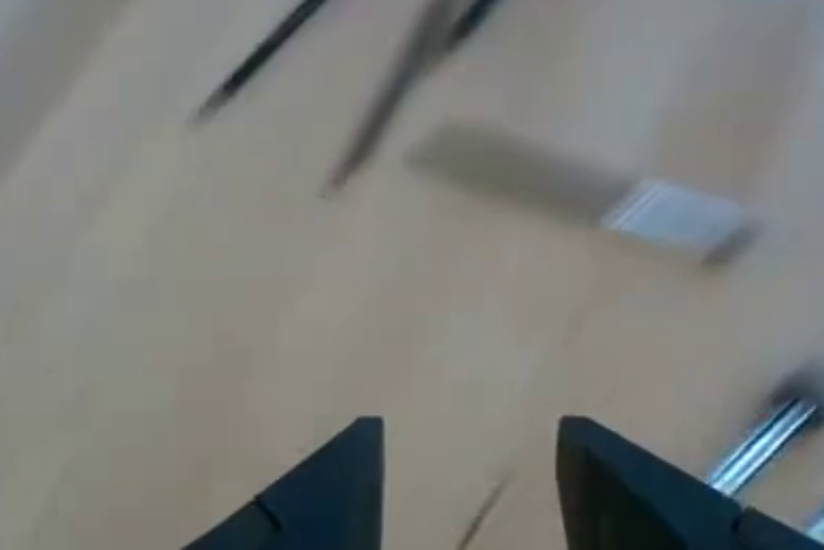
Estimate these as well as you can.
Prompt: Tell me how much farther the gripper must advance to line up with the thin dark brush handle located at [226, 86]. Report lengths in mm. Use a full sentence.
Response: Counting only the direction the gripper points, the thin dark brush handle located at [226, 86] is ahead of the jaw tips by 219 millimeters.

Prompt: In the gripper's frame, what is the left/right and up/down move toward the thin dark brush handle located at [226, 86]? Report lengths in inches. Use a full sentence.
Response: Aligning the claw with the thin dark brush handle located at [226, 86] in the tool frame takes 3 inches to the left and 2 inches up.

